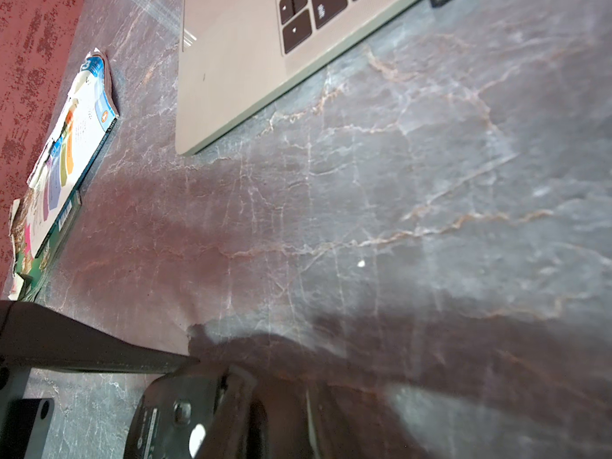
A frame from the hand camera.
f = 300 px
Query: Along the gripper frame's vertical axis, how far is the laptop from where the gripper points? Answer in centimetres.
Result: 10.9cm up
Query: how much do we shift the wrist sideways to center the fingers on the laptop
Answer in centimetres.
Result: 0.5cm left
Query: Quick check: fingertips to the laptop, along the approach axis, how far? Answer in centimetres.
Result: 12.9cm
